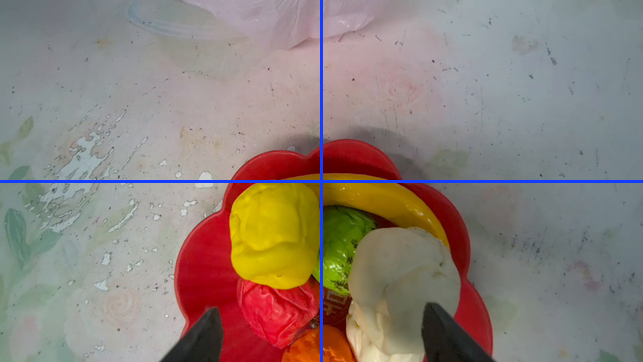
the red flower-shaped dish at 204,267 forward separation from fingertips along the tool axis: 5 in
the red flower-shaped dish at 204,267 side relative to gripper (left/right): Left
